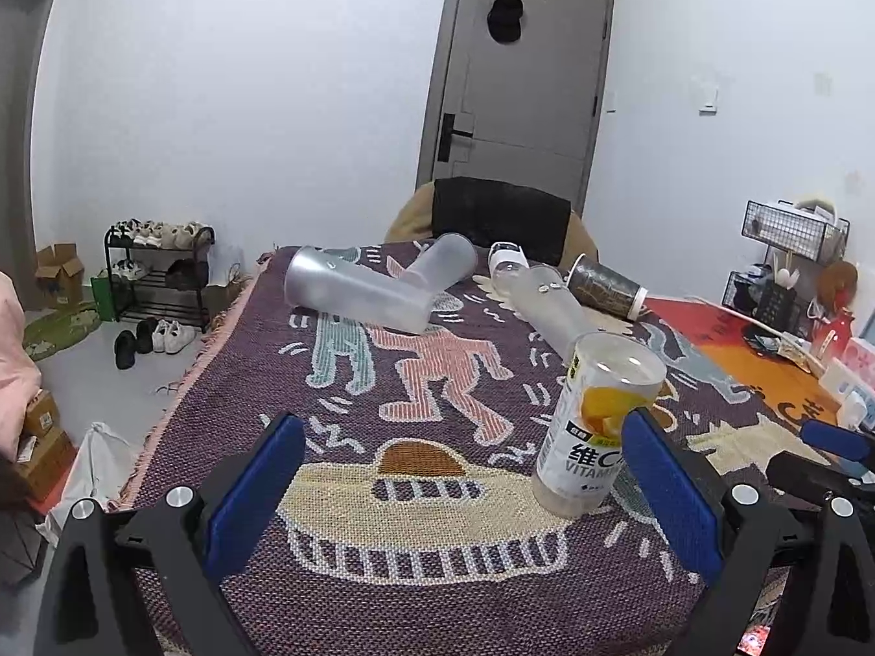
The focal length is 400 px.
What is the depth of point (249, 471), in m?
0.078
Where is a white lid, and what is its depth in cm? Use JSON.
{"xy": [620, 354], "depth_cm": 23.8}
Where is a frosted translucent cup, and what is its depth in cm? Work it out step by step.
Position in the image: (358, 291)
Edge pixels: (350, 318), (365, 267)
Size in pixels = √((365 - 350)² + (318 - 267)²) = 53 px
Actual size ≈ 6.9 cm
Distance from the camera = focal length × actual size / size in pixels = 400 × 6.9 / 53 = 52.1 cm
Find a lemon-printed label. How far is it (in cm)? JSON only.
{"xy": [597, 417], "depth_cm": 22.2}
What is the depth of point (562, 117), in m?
1.841
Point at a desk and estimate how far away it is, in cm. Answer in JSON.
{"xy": [396, 612], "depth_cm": 17.5}
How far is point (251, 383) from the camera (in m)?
0.344
